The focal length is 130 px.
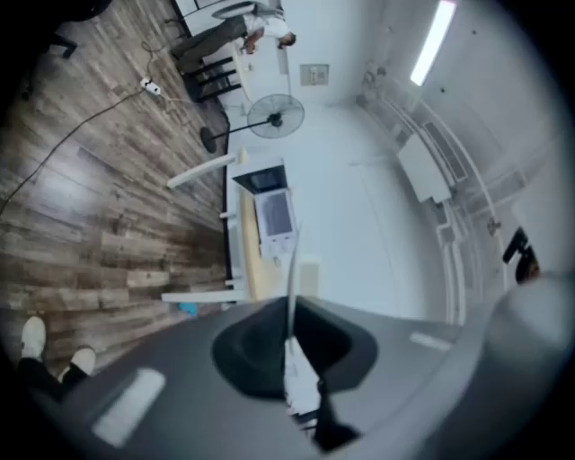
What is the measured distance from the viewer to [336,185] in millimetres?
1844

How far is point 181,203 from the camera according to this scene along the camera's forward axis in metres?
1.091

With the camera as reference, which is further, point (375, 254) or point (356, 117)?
point (356, 117)

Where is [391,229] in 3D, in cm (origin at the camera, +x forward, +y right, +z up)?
(170.2, 149.4, -0.9)

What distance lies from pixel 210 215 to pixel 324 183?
158.9 centimetres

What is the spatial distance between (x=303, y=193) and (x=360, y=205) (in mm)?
834

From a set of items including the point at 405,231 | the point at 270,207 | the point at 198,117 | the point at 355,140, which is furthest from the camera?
the point at 355,140

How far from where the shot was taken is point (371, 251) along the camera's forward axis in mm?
1640

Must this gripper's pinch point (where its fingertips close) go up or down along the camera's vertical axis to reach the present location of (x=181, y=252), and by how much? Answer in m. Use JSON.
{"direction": "down", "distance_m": 0.159}

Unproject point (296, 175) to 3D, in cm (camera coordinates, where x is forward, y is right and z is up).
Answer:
(190.4, 10.9, 78.1)

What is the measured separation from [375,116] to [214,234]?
3.732 m

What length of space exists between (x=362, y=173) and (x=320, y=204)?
0.921 meters

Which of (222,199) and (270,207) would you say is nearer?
(270,207)

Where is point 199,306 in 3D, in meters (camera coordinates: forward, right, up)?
(1.046, -0.838, -0.739)

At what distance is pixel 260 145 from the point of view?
2079 mm

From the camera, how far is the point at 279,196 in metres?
0.836

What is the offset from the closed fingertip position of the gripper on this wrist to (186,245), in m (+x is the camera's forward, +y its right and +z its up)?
(0.973, -0.956, -0.103)

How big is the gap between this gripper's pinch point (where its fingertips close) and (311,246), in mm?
1571

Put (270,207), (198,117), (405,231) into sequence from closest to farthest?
(270,207)
(198,117)
(405,231)

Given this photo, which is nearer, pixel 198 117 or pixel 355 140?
pixel 198 117

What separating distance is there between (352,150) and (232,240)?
94.36 inches

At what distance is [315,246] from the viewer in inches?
65.05

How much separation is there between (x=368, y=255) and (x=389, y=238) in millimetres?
439

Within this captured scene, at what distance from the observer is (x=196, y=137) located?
1290mm

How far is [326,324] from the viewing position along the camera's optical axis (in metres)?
0.065

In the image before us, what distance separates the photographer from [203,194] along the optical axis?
144.4 centimetres

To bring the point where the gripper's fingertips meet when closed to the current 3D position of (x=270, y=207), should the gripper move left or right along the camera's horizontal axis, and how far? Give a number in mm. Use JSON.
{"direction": "left", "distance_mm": 117}
